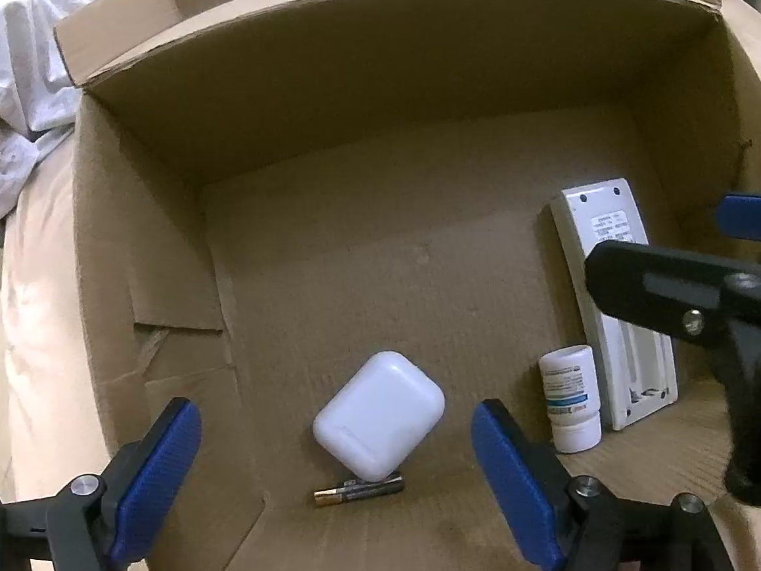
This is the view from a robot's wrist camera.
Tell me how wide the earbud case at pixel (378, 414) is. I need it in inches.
2.1

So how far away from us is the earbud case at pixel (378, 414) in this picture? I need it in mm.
167

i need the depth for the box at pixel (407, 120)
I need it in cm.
18.6

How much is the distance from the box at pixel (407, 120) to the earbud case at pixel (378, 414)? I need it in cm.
13.9

